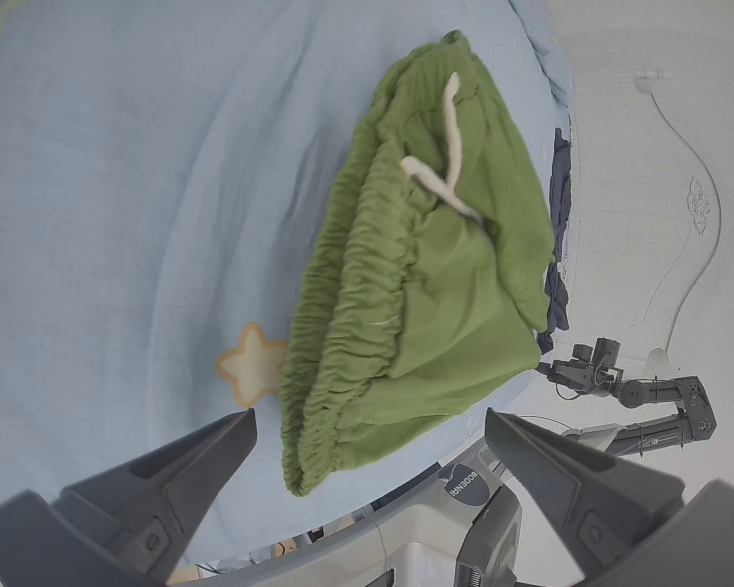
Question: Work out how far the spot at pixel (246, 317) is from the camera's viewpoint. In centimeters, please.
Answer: It's about 9.8cm away.

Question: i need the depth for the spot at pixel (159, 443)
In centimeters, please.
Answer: Depth: 7.1cm.

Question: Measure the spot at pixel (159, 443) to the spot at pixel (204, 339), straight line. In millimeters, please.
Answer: 48mm

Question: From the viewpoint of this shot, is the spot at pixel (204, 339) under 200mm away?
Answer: Yes.

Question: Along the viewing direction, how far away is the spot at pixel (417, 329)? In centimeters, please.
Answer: Approximately 10.5cm.

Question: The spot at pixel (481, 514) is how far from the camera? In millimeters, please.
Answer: It's 223mm away.

